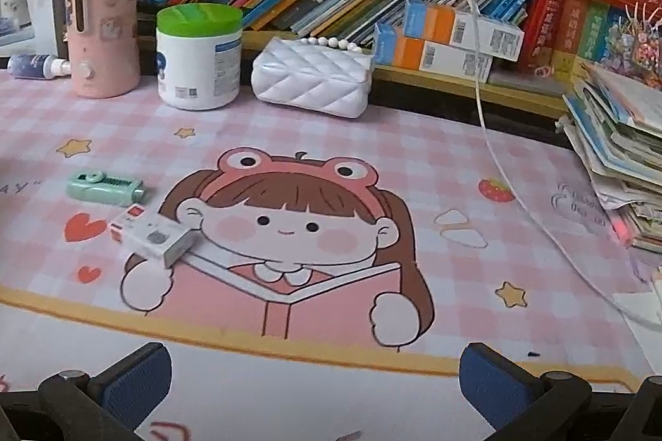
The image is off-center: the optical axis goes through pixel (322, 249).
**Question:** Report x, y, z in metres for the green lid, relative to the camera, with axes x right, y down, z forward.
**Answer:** -0.127, -0.222, 0.437

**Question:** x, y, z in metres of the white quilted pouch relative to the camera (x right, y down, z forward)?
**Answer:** -0.016, -0.168, 0.472

